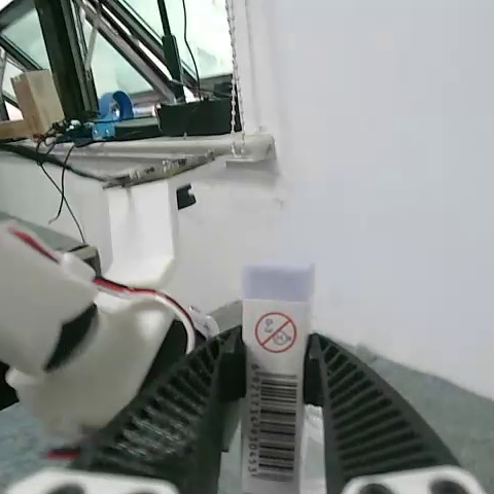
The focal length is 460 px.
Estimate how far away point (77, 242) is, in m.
1.118
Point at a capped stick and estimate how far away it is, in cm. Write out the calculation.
Location: (275, 395)
Edge pixels: (246, 378), (303, 382)
Span in pixels = sqrt((303 - 246)^2 + (382 - 378)^2) = 57 px
Real span ≈ 1.5 cm
Distance from the camera = focal length * real span / span in pixels = 460 * 1.5 / 57 = 12.1 cm
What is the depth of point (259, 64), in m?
0.574
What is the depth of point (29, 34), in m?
1.582
